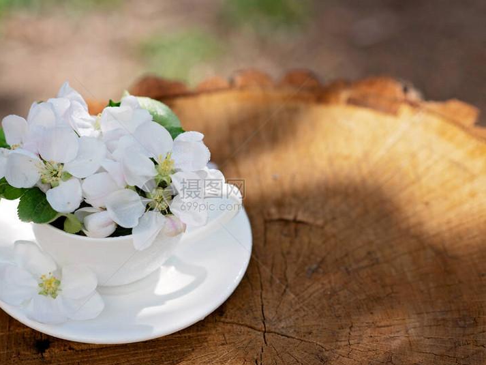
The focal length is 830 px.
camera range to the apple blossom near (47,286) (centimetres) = 36.8
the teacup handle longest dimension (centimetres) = 3.4
